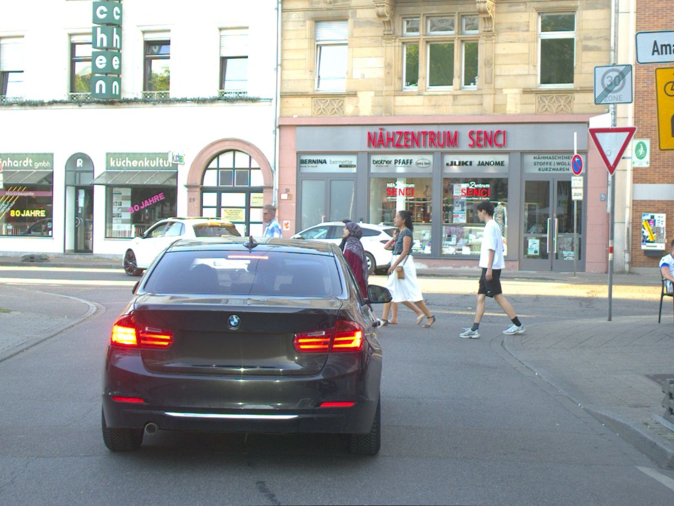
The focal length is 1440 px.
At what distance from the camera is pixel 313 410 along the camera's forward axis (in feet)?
27.7

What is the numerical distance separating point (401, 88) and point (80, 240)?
12.5m

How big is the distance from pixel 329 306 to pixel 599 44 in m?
34.7

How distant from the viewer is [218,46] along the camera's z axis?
4683cm

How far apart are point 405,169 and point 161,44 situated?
9.78 metres

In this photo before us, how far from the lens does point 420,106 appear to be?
44.2m

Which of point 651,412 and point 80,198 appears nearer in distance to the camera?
point 651,412

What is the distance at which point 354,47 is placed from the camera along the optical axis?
49940mm

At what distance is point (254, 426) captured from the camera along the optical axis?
8.45m

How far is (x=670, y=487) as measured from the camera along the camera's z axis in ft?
29.1

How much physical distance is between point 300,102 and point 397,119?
3343mm

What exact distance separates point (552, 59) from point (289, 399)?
3561cm

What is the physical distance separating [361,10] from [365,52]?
1305 millimetres

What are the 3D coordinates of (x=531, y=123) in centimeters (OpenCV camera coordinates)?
(579, -381, 4285)

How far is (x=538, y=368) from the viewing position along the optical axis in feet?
52.5

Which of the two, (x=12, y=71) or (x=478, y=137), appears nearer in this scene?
(x=478, y=137)

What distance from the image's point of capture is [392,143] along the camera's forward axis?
146 feet

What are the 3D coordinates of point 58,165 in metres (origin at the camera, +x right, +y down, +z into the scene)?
(-9.48, -2.94, 49.23)

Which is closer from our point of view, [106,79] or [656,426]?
[656,426]

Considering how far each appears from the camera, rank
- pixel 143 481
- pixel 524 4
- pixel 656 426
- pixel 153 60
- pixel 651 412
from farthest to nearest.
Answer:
1. pixel 153 60
2. pixel 524 4
3. pixel 651 412
4. pixel 656 426
5. pixel 143 481

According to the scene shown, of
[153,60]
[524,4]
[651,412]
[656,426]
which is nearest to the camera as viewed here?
[656,426]

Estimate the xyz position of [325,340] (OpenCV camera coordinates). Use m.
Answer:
(-0.07, 0.52, 8.57)

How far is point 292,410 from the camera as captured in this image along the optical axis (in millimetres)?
8430
